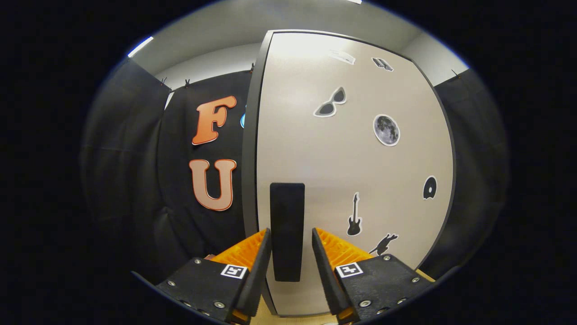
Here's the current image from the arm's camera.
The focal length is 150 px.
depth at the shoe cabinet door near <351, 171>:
0.15 metres
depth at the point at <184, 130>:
0.69 metres
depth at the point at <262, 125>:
0.15 metres
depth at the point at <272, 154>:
0.15 metres
